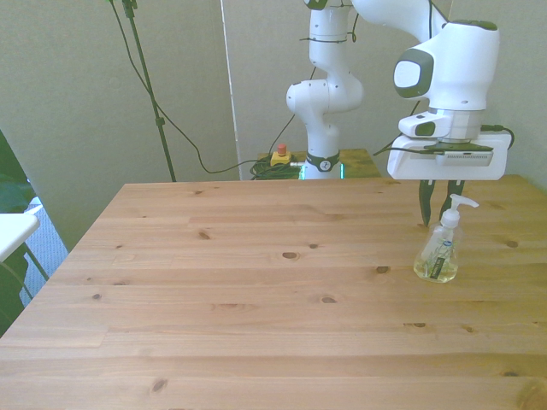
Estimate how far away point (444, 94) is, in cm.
54.5
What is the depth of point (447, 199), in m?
0.641
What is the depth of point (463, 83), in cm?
52.2
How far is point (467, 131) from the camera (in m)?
0.546
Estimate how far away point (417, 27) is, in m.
0.705
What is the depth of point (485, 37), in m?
0.497
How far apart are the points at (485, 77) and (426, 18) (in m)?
0.247
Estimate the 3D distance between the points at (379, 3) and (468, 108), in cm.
30.3
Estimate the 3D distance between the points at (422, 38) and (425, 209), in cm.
36.3
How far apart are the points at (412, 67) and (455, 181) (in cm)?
21.6
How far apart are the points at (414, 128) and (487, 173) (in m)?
0.164
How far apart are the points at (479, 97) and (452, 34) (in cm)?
10.6
